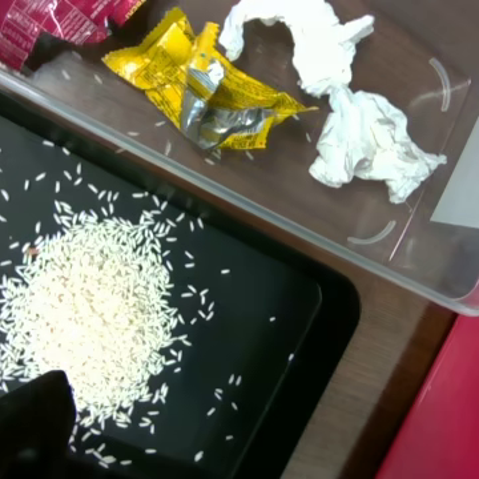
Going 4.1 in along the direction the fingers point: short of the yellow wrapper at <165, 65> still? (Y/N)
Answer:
Y.
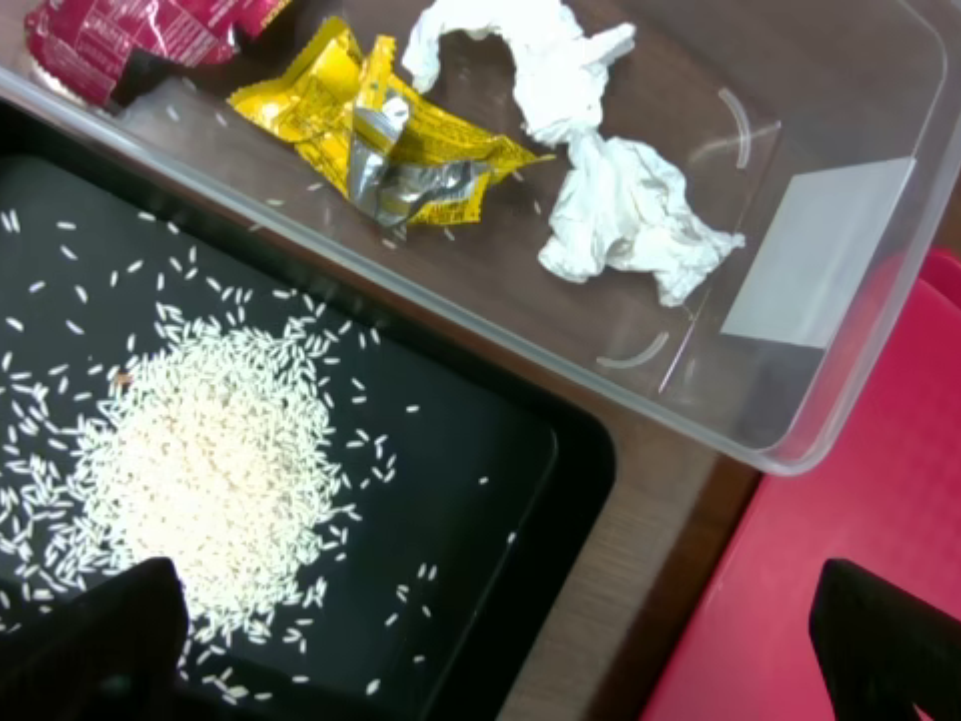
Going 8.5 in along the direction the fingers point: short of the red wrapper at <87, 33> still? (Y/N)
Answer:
N.
